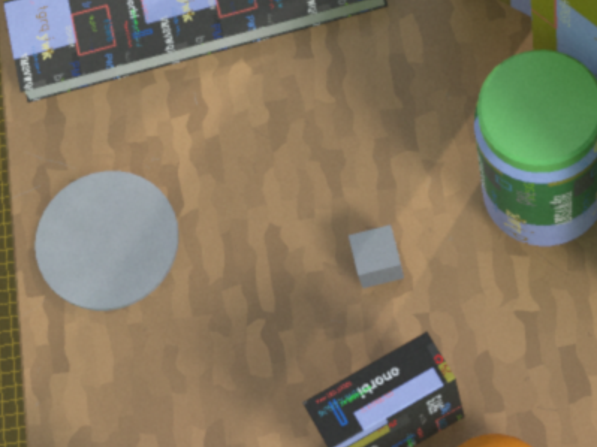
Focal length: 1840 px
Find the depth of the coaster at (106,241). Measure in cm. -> About 108.3cm.
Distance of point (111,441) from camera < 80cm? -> No.
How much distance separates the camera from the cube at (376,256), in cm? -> About 103.5cm.
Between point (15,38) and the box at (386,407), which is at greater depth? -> Point (15,38).
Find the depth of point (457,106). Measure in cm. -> About 108.4cm.
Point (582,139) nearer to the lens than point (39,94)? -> Yes.
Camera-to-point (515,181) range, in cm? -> About 95.6cm.
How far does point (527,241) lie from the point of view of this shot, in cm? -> About 104.1cm.
